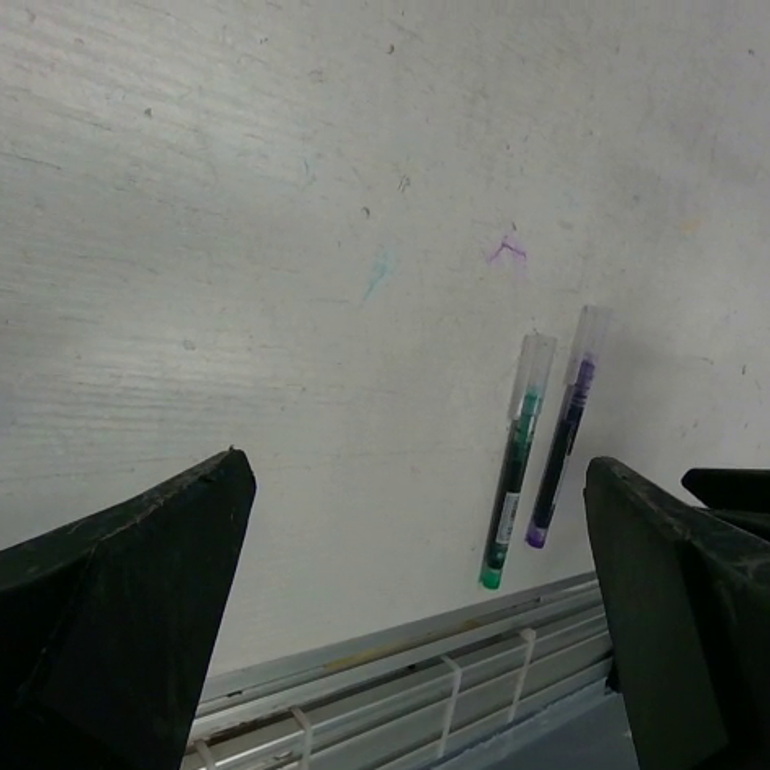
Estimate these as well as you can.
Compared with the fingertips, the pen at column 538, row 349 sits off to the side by 0.056 metres to the right.
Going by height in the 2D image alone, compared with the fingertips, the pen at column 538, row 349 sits higher.
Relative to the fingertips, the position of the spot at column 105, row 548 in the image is lower.
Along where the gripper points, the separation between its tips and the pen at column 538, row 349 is 0.144 metres.
